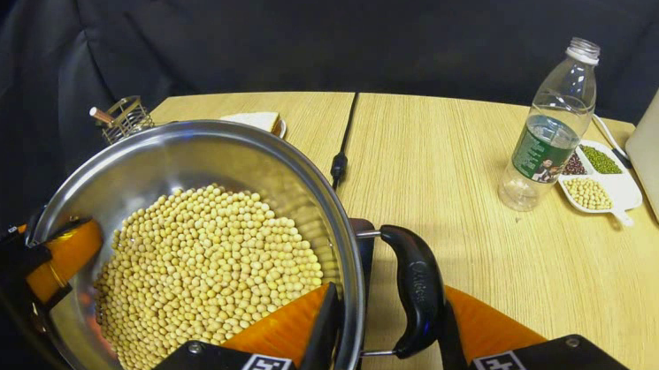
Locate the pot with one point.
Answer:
[191, 150]

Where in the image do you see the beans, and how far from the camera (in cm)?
(204, 269), 18.0 cm

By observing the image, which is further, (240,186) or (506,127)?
(506,127)

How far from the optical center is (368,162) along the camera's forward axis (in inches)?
14.10

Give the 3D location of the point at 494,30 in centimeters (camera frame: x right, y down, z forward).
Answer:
(28.5, -31.4, 37.0)

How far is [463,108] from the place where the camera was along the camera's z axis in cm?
43.8

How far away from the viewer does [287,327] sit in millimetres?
98

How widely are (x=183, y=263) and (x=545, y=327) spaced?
1.009 ft

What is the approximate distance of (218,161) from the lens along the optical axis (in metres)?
0.21

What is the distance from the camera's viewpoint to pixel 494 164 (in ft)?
1.08

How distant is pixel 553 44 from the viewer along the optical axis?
1.137 ft

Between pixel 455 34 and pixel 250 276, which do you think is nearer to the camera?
pixel 250 276

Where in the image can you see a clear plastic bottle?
(551, 132)

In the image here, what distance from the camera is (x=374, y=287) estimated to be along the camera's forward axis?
0.799 ft

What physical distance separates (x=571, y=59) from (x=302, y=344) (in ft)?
0.92

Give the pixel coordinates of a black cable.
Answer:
[345,137]

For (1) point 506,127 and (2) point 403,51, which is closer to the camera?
(1) point 506,127

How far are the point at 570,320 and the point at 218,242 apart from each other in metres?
0.32

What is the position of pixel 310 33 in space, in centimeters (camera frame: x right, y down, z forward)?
(-4.7, -31.9, 46.1)

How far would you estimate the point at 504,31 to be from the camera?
36.5cm

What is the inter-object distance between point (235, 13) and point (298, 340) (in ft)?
1.87
